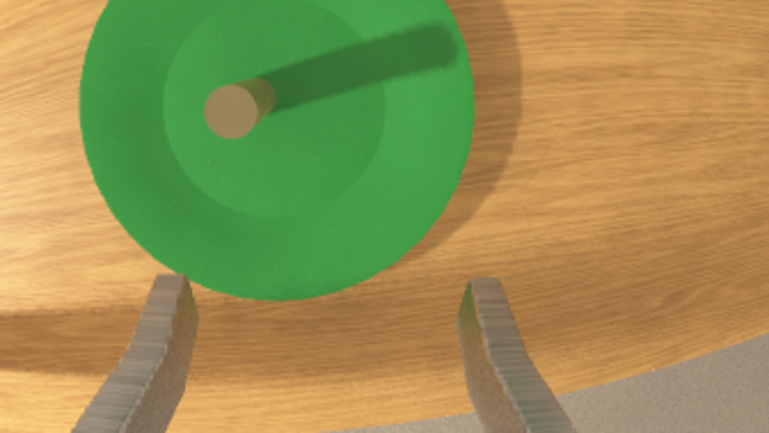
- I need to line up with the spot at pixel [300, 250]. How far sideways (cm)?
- left 2.1cm
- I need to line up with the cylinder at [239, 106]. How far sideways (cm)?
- left 4.6cm
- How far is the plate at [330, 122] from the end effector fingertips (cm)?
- 20.9cm
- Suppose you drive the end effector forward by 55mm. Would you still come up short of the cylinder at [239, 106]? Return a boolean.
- true
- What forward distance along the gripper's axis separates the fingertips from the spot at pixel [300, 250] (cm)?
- 15.9cm
